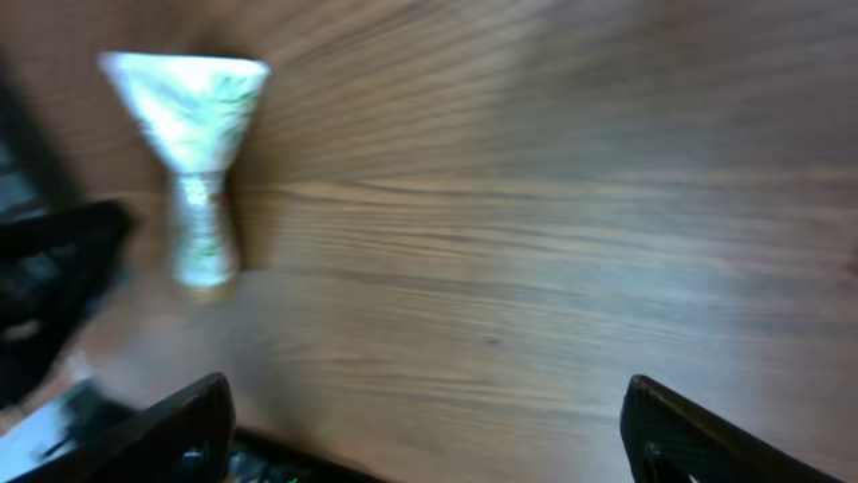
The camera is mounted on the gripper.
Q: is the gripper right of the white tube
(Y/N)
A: Y
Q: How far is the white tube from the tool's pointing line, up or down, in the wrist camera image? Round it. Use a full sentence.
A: In the gripper's frame, the white tube sits relative to its pointing line, up or down, at 0.04 metres up.
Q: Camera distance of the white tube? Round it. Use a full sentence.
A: In this image, the depth of the white tube is roughly 0.25 metres.
